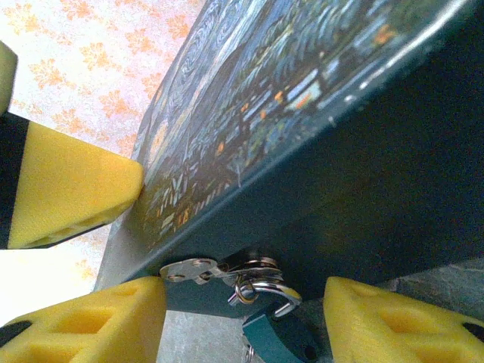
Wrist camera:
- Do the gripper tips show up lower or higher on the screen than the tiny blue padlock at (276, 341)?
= higher
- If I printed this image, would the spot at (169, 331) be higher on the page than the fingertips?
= no
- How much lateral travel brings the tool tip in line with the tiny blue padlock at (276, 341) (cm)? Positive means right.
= 1.1
